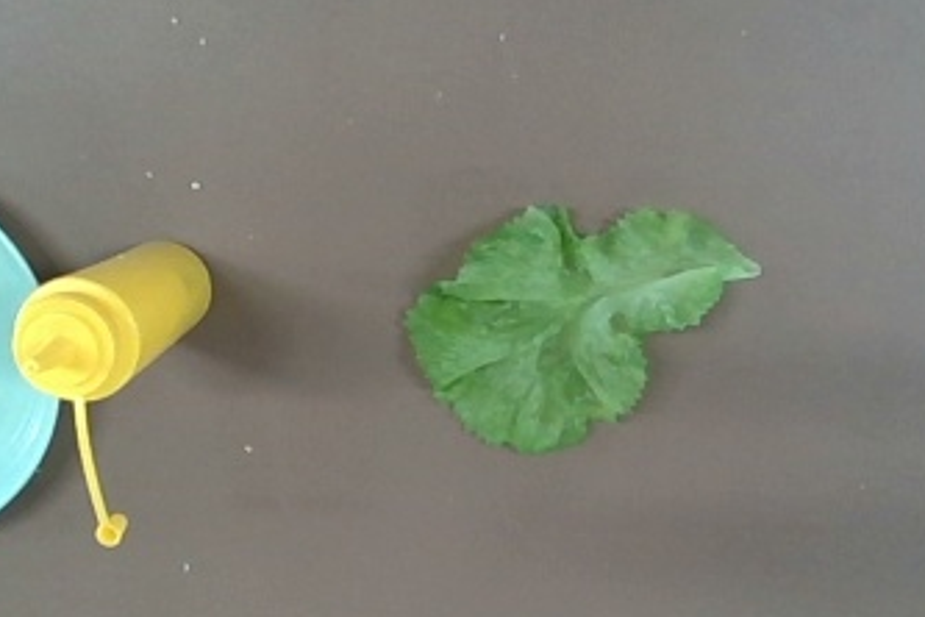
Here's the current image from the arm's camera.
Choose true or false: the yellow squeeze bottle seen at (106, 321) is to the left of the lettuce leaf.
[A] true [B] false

A

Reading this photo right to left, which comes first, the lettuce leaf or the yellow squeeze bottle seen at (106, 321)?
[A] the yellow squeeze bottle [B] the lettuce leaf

B

